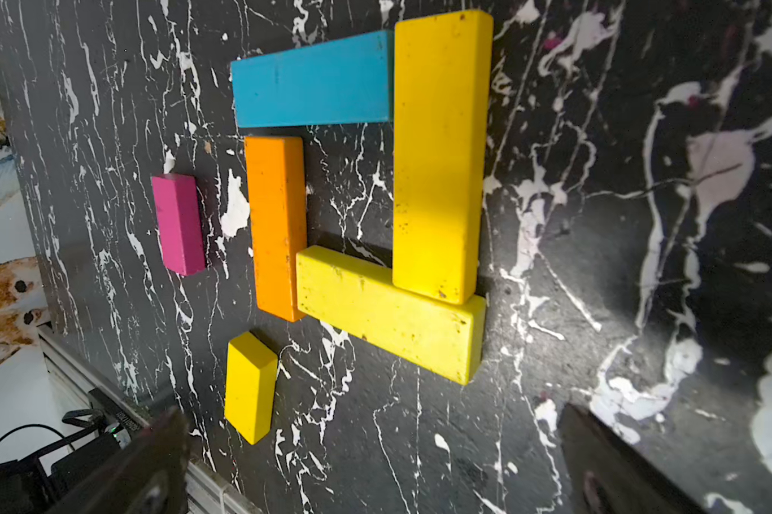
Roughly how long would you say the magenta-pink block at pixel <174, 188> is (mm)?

62 millimetres.

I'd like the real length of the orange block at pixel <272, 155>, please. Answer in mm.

I'd guess 86 millimetres.

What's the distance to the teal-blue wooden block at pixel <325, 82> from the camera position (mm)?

About 150 millimetres.

